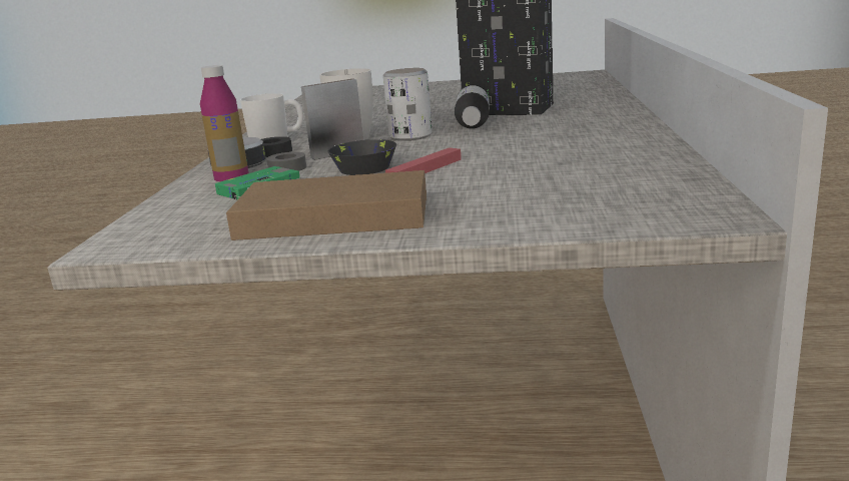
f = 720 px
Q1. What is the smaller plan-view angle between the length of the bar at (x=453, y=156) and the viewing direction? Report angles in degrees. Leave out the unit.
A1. 43

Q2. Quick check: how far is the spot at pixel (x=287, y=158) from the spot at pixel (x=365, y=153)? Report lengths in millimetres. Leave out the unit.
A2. 115

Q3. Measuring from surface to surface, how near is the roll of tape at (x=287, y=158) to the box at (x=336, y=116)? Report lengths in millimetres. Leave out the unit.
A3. 25

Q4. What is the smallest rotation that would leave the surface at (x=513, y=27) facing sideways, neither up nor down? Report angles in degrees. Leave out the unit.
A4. 0

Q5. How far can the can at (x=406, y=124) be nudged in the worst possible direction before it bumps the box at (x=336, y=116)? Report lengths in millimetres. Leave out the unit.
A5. 66

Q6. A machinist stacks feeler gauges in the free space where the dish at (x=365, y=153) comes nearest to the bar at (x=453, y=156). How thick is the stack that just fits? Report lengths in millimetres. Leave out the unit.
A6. 34

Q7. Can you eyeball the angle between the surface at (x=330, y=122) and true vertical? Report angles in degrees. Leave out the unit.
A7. 0

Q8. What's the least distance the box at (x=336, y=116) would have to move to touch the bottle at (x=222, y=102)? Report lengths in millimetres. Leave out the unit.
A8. 105

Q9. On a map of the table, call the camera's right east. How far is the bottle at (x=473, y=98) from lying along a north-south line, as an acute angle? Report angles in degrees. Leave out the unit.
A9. 6

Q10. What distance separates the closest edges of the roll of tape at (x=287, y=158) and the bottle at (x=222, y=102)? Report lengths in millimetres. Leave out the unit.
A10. 29

